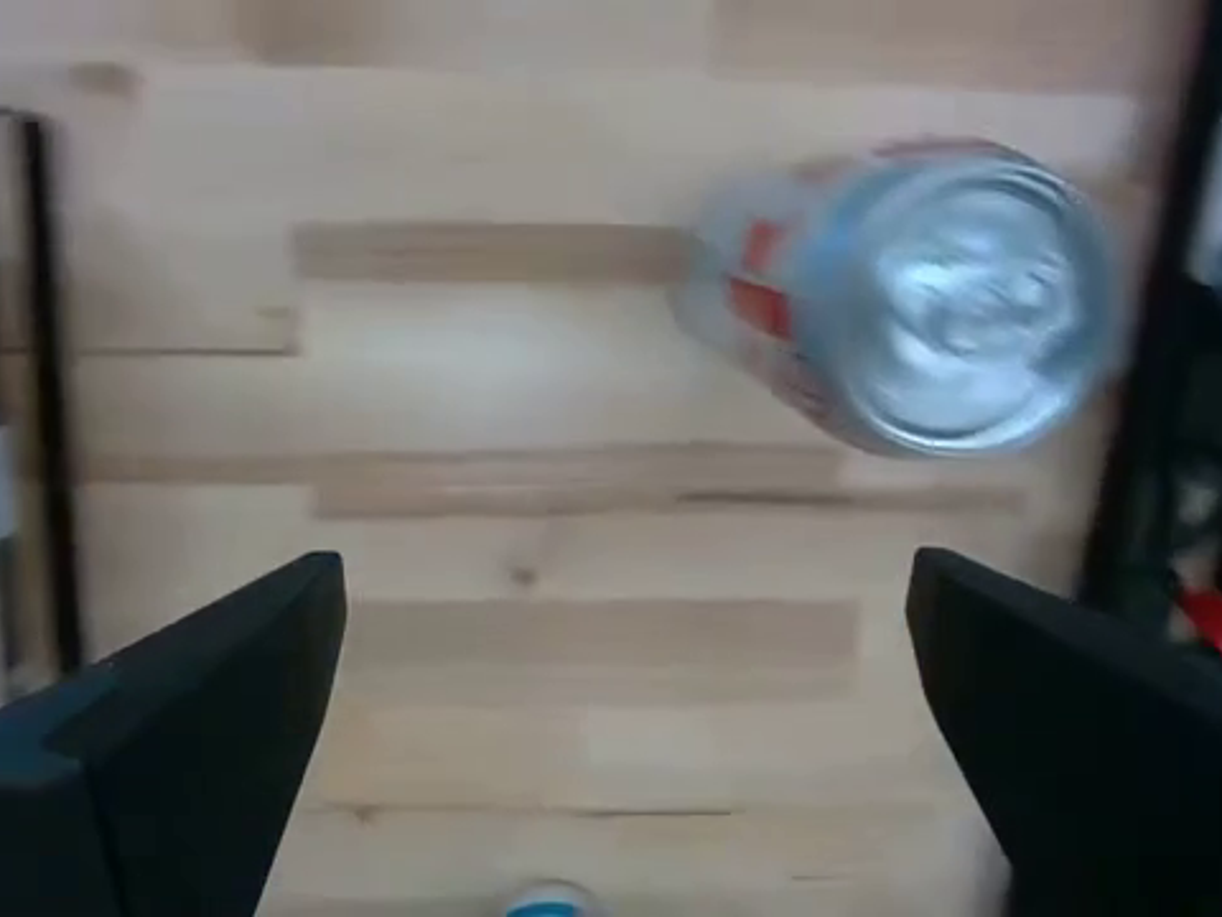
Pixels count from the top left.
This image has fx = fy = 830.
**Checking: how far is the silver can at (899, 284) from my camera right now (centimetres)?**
15.5 cm

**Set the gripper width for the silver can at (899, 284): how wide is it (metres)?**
0.060 m

